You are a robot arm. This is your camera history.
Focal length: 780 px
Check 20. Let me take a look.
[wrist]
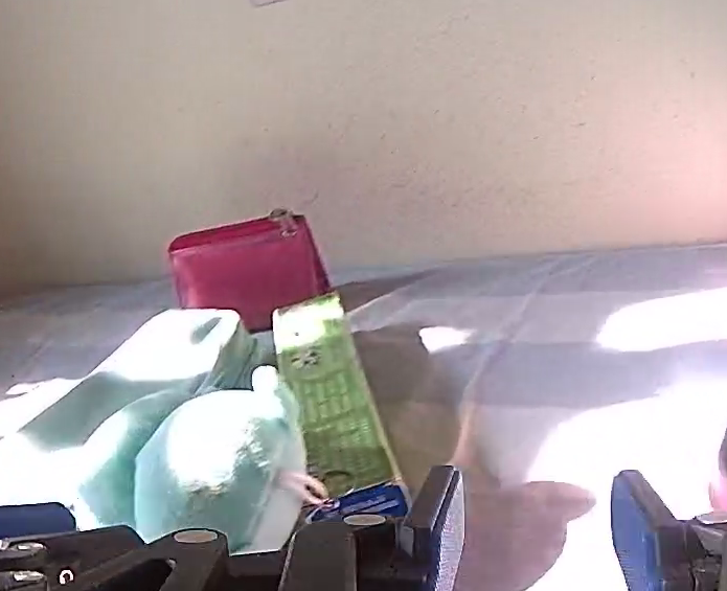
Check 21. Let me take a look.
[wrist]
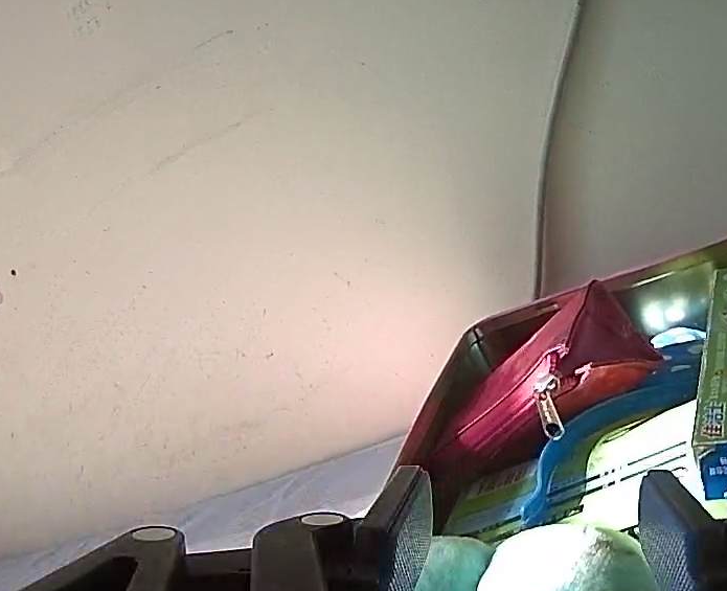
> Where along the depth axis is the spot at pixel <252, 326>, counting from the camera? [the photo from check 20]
That's 51.8 centimeters.
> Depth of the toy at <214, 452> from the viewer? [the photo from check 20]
25.5 centimeters, roughly.
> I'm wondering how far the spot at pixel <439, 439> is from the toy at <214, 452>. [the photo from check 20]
Roughly 12.4 centimeters.
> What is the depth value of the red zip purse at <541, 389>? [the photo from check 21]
That's 31.5 centimeters.
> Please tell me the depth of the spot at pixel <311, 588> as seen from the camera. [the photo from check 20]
Maybe 8.1 centimeters.
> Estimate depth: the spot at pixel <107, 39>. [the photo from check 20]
Around 59.1 centimeters.
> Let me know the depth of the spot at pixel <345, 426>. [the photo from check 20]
The spot at pixel <345, 426> sits about 32.2 centimeters away.
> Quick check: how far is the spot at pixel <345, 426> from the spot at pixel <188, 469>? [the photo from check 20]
approx 8.7 centimeters
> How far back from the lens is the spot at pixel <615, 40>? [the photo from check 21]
The spot at pixel <615, 40> sits about 41.6 centimeters away.
